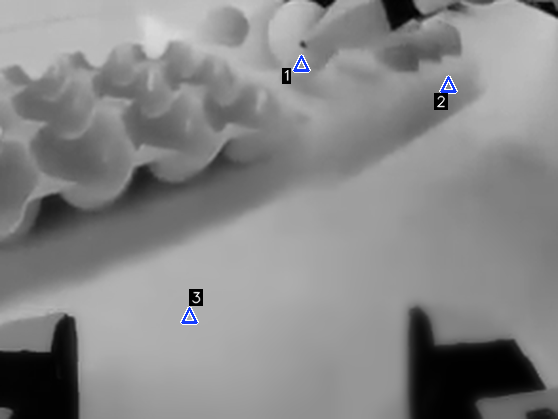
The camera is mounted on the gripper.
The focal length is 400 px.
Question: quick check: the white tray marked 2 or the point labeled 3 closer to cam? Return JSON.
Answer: {"result": "point labeled 3"}

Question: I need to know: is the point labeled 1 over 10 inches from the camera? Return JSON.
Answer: {"result": false}

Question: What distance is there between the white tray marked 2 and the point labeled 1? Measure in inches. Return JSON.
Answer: {"result_in": 7}

